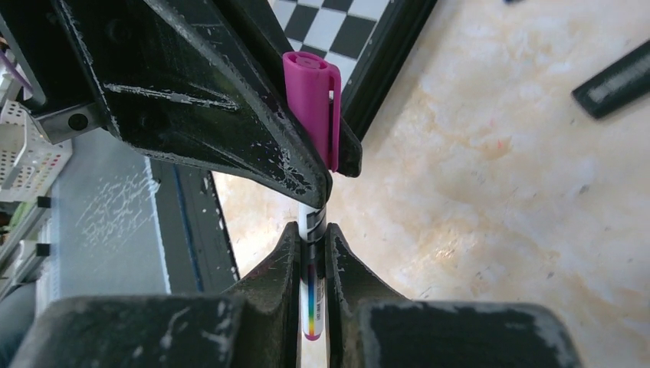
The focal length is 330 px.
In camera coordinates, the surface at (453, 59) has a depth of 10 in.
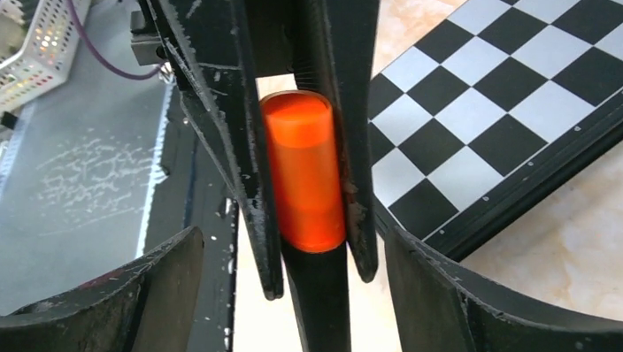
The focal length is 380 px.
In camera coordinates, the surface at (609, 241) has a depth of 10 in.
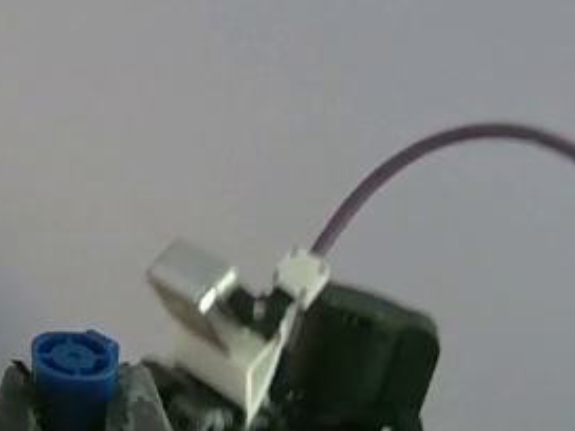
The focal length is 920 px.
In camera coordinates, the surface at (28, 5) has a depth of 30 in.
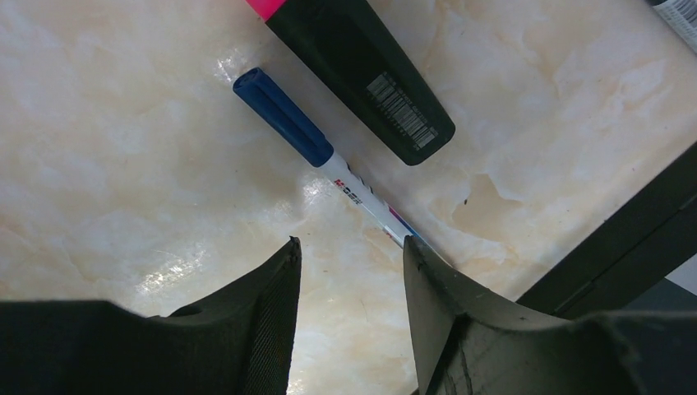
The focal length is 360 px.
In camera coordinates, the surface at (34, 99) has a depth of 5 in.
